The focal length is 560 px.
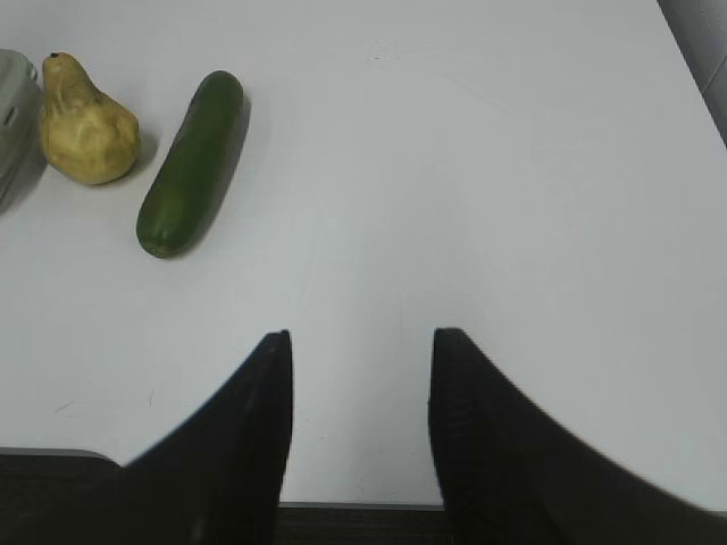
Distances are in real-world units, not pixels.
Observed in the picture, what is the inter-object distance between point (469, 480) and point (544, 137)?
1.366 ft

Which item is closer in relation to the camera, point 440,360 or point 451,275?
point 440,360

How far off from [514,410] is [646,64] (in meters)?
0.529

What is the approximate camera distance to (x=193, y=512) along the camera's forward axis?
6.1 cm

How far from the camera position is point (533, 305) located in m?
0.374

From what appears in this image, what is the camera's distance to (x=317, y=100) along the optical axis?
1.611 ft

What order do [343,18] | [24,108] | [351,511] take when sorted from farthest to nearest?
[343,18] > [24,108] > [351,511]

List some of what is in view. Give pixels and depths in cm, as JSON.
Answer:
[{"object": "pear", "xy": [85, 124], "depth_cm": 39.0}, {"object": "cucumber", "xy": [190, 162], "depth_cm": 39.5}]

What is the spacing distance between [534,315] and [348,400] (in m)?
0.135

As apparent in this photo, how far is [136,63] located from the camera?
518 mm

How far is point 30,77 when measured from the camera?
42.4 centimetres

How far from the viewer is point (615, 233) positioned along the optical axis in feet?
1.338

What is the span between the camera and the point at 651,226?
16.19 inches

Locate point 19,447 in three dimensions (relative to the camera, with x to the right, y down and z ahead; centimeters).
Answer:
(-19.8, 11.2, 32.2)

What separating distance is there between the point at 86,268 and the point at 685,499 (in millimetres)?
398

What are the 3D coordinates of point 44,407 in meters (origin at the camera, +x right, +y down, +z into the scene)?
(-0.192, 0.093, 0.335)

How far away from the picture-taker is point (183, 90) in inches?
19.59

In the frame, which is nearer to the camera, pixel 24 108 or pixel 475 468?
pixel 475 468
